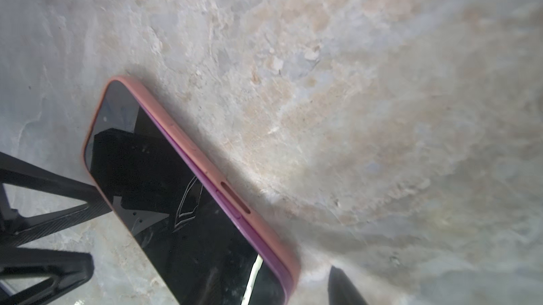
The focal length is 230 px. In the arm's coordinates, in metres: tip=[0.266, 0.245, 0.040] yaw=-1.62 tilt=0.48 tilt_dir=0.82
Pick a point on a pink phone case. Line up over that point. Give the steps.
Pink phone case: pixel (276, 254)
Spot straight below the gripper: (280, 263)
Offset right in the picture ≈ -0.003 m
Offset up in the picture ≈ 0.003 m
Picture right, in the arm's axes = (cos(yaw), sin(yaw)) = (cos(-1.62), sin(-1.62)) = (-0.049, -0.999)
Picture up, in the arm's axes = (-sin(yaw), cos(yaw)) = (0.999, -0.049)
Move = offset right × picture right + offset up × picture up = -0.003 × (-0.049, -0.999) + 0.003 × (0.999, -0.049) = (0.003, 0.003) m
Goal = tip + move = (0.266, 0.245) + (0.003, 0.003) = (0.269, 0.248) m
Distance to move = √(0.003² + 0.003²) = 0.004 m
Lined up already (within 0.02 m)? 0.004 < 0.02, so yes
